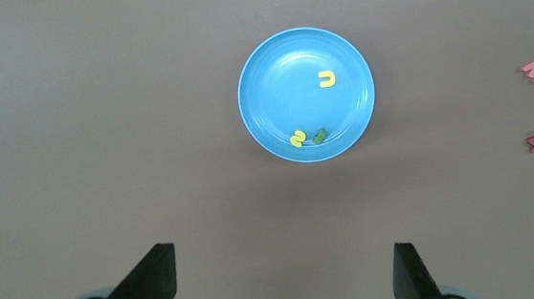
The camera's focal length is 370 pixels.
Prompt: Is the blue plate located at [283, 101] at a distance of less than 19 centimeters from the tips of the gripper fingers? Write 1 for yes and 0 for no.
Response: 0

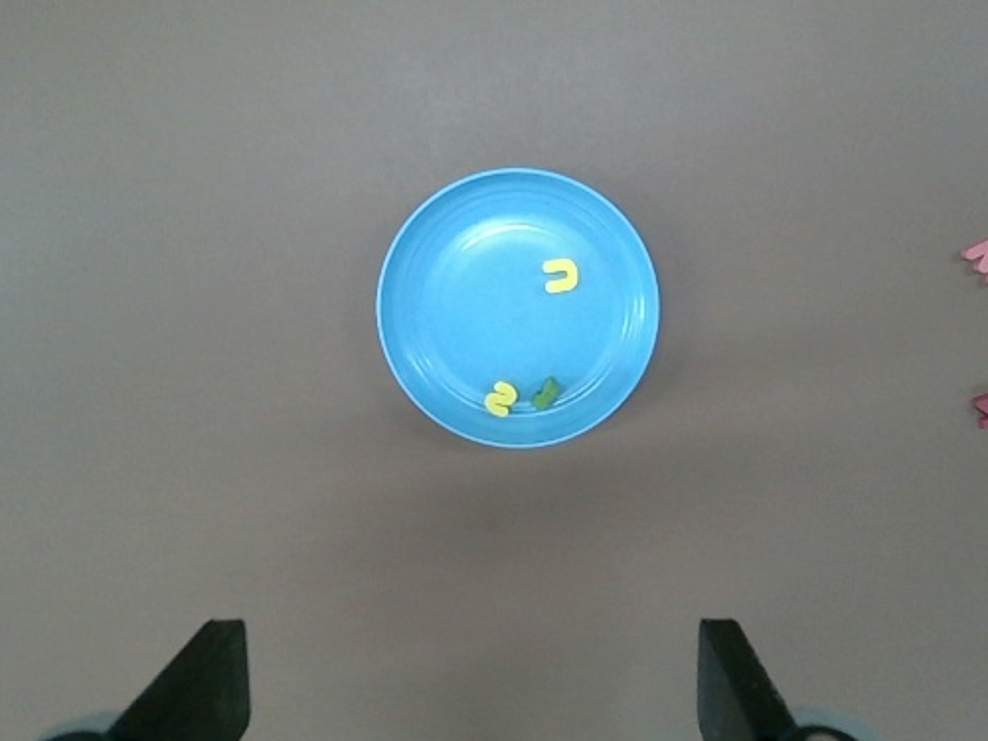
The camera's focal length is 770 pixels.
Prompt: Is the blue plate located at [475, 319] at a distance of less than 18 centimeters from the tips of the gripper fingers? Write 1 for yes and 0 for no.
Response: 0

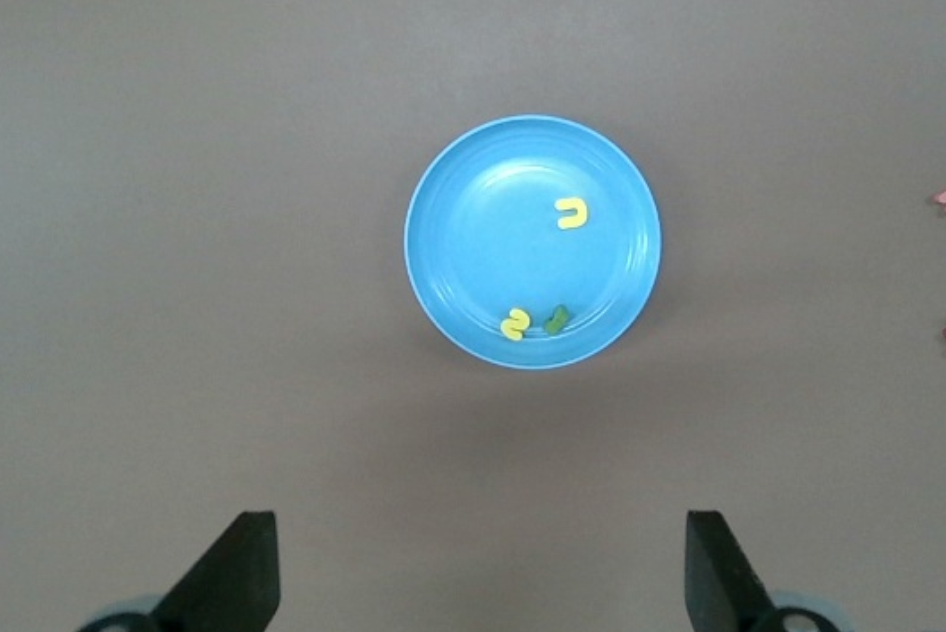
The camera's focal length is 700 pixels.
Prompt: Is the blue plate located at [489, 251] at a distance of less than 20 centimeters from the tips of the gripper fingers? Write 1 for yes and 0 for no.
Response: 0

